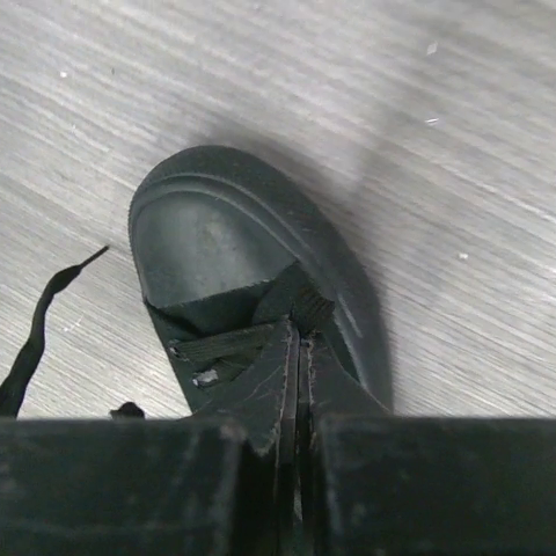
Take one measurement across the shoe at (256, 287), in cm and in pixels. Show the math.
True span ≈ 8.3 cm
Edges: (151, 315), (358, 261)
Apparent span = √((358 - 151)² + (315 - 261)²) = 214 px
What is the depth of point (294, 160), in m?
0.205
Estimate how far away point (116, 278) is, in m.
0.247
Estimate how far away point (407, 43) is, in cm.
18.0
